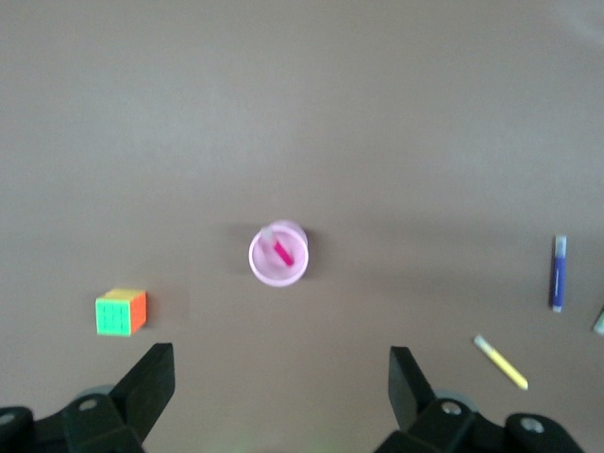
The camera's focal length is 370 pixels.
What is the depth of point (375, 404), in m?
0.687
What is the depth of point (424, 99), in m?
0.604
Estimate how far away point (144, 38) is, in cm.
60.6
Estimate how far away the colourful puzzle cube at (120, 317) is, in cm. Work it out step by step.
True size: about 8.3 cm
Opposite edges: (120, 289), (120, 335)
Size in pixels = 335 - 289 = 46 px
Depth = focal length * true size / size in pixels = 370 * 8.3 / 46 = 66.8 cm
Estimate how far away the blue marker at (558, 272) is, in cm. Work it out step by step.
True size: about 13.5 cm
Opposite edges: (556, 311), (561, 235)
Size in pixels = sqrt((561 - 556)^2 + (311 - 235)^2) = 76 px
Depth = focal length * true size / size in pixels = 370 * 13.5 / 76 = 65.7 cm
